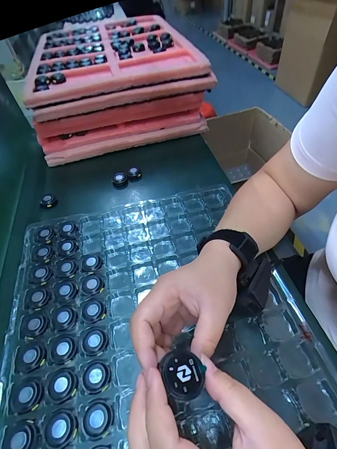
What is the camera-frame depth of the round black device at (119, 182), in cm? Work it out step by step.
Edge pixels: (120, 172), (120, 189)
Physical size across the line of sight ≈ 3.3 cm
Apparent size = 189 - 172 = 17 px
Focal length ≈ 250 px
Distance = focal length × physical size / apparent size = 250 × 3.3 / 17 = 48.5 cm
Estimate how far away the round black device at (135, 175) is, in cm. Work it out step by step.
Edge pixels: (126, 174), (142, 174)
Physical size across the line of sight ≈ 3.1 cm
Apparent size = 142 - 126 = 16 px
Distance = focal length × physical size / apparent size = 250 × 3.1 / 16 = 48.4 cm
